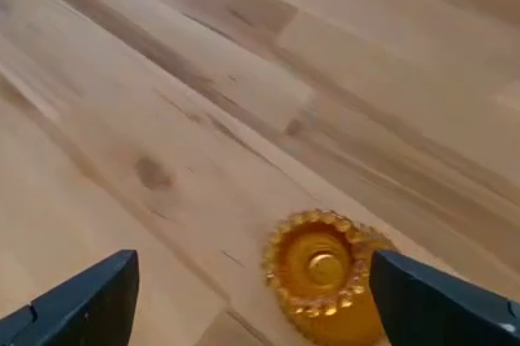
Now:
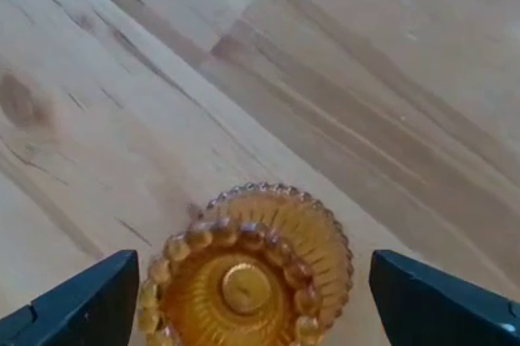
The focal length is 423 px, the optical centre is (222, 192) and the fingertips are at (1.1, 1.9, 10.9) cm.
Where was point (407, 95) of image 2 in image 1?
[432, 153]
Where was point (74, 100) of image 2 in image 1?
[192, 171]
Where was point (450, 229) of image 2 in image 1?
[474, 246]
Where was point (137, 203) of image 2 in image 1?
[236, 239]
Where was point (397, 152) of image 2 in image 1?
[430, 194]
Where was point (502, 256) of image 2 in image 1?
[517, 264]
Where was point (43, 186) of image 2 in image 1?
[167, 231]
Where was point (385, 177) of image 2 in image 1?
[423, 212]
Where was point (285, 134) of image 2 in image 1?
[346, 187]
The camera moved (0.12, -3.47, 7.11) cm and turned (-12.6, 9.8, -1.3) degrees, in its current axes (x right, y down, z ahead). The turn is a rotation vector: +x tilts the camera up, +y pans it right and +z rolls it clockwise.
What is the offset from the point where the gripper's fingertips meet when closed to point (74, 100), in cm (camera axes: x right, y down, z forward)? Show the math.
Match in image 1: (192, 171)
Lens distortion: small
With the camera's turn undone = (192, 171) rotated by (12.6, -9.8, 1.3) degrees = (116, 71)
Disparity in x = 116 - 74 = 42 px
Pixels from centre = 116 - 222 = -106 px
Depth = (focal length * move right - pixels from centre * move ahead) / disparity = (423 * 0.12 - (-106) * 7.11) / 42 = (50.76 - (-753.66)) / 42 = 804.42 / 42 = 19.2 cm
Right of the camera = (x - centre x) * depth / focal length = (74 - 222) * 19.2 / 423 = -6.7 cm
Down from the camera = (y - centre y) * depth / focal length = (100 - 192) * 19.2 / 423 = -4.2 cm
From the fingertips = (right, down, depth) - fingertips = (-6.7, -4.2, 19.2) - (1.1, 1.9, 10.9) = (-7.8, -6.1, 8.3) cm
Is that point where the fingertips would close? no
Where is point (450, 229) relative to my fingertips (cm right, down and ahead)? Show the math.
Match in image 1: (474, 246)
Lens distortion: small
With the camera's turn undone = (474, 246) rotated by (12.6, -9.8, 1.3) degrees = (383, 156)
Disparity in y = 156 - 229 = -73 px
Pixels from centre = 156 - 192 = -36 px
Depth = (focal length * move down - pixels from centre * move ahead) / disparity = (423 * (-3.47) - (-36) * 7.11) / (-73) = (-1467.81 - (-255.96)) / (-73) = -1211.85 / (-73) = 16.6 cm
Right of the camera = (x - centre x) * depth / focal length = (450 - 222) * 16.6 / 423 = 8.9 cm
Down from the camera = (y - centre y) * depth / focal length = (229 - 192) * 16.6 / 423 = 1.5 cm
From the fingertips = (right, down, depth) - fingertips = (8.9, 1.5, 16.6) - (1.1, 1.9, 10.9) = (7.8, -0.4, 5.7) cm
Is that point where the fingertips would close? no
